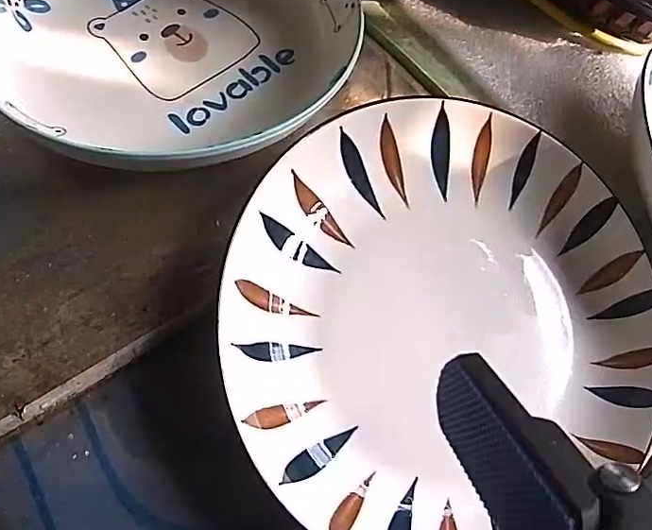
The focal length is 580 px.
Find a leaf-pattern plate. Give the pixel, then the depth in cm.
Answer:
[440,310], 24.4 cm

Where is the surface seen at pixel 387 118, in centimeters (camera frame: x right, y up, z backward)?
(2.8, 6.3, -24.7)

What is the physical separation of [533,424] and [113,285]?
176 millimetres

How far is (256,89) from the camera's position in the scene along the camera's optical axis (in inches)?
10.00

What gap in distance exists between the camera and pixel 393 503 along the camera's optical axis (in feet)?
0.676

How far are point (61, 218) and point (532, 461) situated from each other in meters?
0.207

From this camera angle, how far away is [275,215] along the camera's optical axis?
0.223 metres

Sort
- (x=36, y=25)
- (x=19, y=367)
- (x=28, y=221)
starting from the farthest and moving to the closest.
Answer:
(x=36, y=25)
(x=28, y=221)
(x=19, y=367)

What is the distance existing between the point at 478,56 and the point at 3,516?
12.21 inches

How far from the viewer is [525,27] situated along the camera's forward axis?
311 mm

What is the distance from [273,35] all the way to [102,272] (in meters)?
0.142

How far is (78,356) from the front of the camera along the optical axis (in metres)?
0.205

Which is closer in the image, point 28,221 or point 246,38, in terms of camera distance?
point 28,221

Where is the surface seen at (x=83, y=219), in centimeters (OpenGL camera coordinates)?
(-10.0, 1.8, -22.6)

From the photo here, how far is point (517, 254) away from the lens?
0.261m

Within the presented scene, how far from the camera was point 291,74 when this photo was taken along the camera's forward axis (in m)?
0.260

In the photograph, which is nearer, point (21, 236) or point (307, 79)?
point (21, 236)

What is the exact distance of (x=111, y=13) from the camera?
0.257 metres
